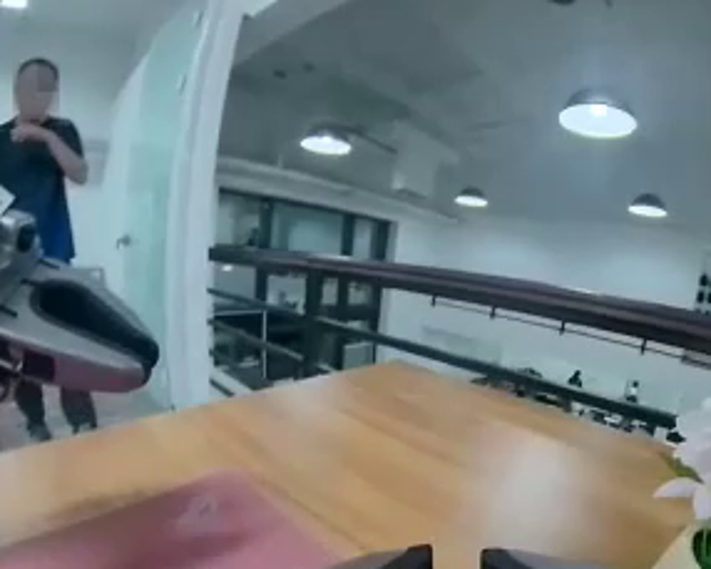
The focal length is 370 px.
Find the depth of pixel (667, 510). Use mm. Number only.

278

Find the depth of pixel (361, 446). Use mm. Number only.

449

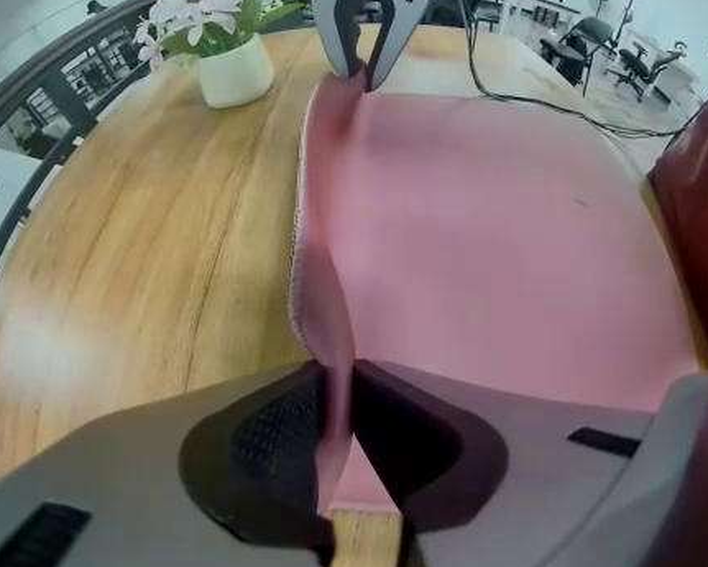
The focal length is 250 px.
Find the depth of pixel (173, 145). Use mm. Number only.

253

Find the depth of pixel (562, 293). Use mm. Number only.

154

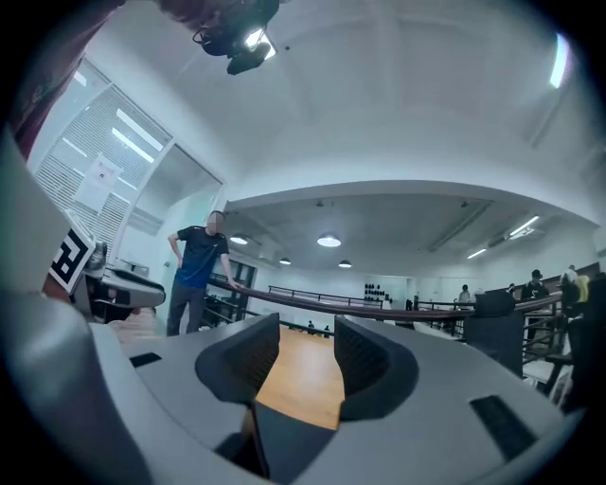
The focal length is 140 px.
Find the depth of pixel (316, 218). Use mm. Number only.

4531

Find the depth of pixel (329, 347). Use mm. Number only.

727

